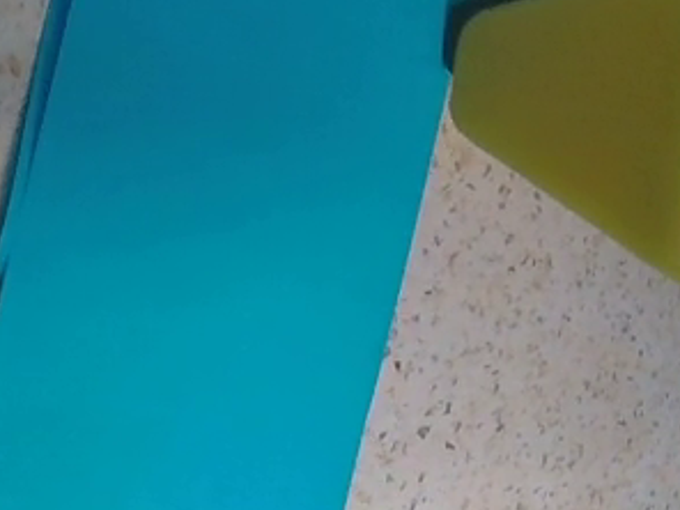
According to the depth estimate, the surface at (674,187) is 10.1 centimeters from the camera.
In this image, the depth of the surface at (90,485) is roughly 15.5 centimeters.
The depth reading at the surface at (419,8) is 20.3 centimeters.
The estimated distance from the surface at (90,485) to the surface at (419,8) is 12.3 centimeters.
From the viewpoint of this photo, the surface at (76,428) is 15.2 centimeters away.
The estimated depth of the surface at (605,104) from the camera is 10.6 centimeters.
